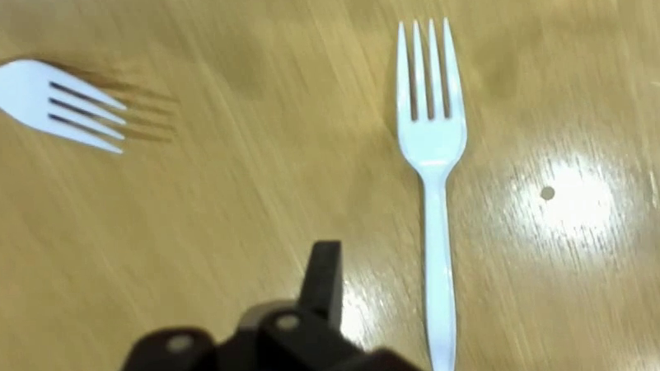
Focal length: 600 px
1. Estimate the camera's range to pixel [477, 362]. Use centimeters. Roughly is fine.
27 cm
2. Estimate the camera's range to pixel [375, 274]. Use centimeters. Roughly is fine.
25 cm
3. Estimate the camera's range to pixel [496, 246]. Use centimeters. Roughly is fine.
25 cm
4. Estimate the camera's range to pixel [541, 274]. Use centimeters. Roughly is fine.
25 cm
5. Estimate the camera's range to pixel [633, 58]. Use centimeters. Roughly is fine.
22 cm
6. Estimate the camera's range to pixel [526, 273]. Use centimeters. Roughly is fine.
25 cm
